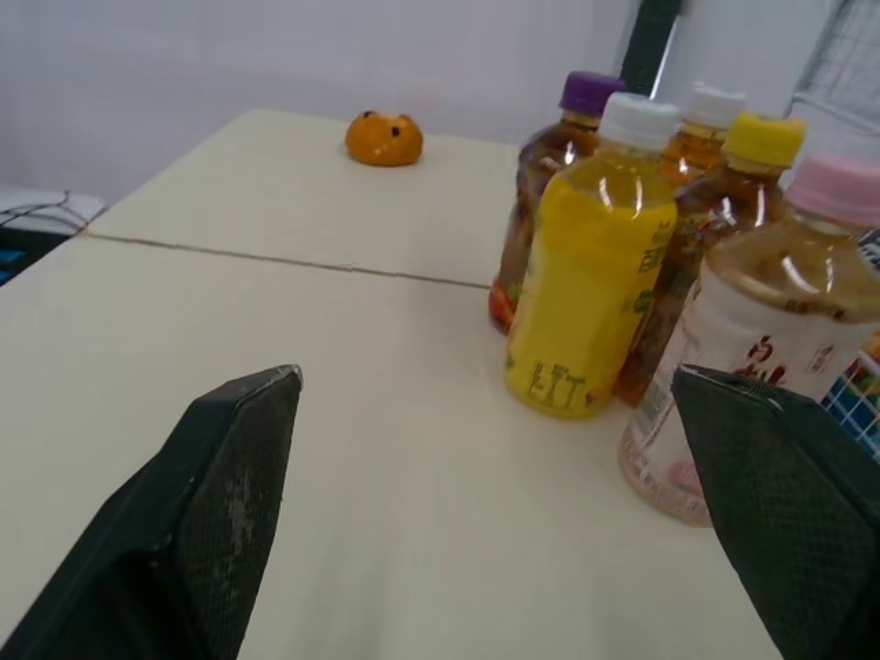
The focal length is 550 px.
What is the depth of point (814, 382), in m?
0.202
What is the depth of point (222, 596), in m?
0.066
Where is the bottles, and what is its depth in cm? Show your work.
Pixel: (590, 289)
Endpoints: (543, 412), (646, 98)
Apparent size = sqrt((646 - 543)**2 + (412 - 98)**2) = 330 px
Physical size ~ 15.6 cm
Depth = focal length * physical size / apparent size = 550 * 15.6 / 330 = 26.0 cm
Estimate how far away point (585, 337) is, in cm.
26.0
